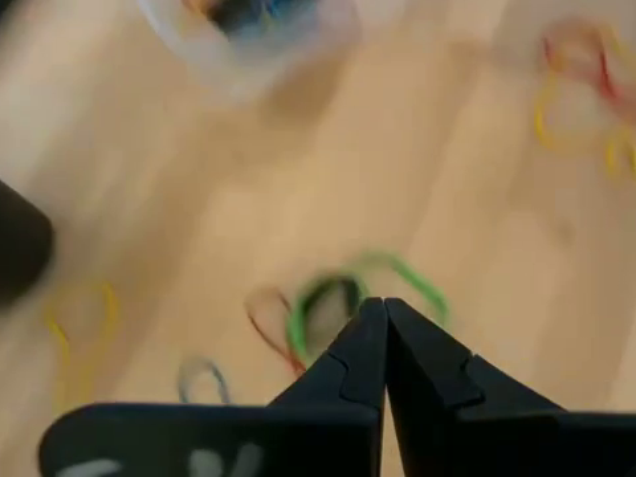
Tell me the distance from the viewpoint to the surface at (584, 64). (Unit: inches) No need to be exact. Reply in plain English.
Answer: From the lens, the surface at (584, 64) is about 12 inches away.
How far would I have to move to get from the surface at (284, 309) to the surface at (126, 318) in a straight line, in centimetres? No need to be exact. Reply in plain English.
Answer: Straight-line distance, the surface at (284, 309) to the surface at (126, 318): 11 centimetres.
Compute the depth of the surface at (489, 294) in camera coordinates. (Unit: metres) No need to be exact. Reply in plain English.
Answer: The distance from the camera to the surface at (489, 294) is 0.27 metres.
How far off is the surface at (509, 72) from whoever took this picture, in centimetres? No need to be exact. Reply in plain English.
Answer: The distance between the lens and the surface at (509, 72) is 31 centimetres.
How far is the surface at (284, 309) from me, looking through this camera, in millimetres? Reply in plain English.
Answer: The estimated depth of the surface at (284, 309) from the camera is 280 millimetres.
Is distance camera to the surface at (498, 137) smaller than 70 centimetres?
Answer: yes
